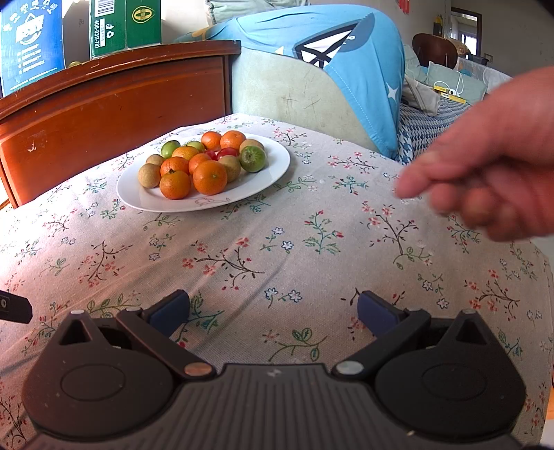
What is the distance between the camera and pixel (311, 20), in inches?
about 10.9 inches
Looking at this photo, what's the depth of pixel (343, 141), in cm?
about 33.3 centimeters
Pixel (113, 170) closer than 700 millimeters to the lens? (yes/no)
yes
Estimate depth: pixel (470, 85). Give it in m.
about 1.068 meters
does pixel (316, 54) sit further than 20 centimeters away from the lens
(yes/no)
yes
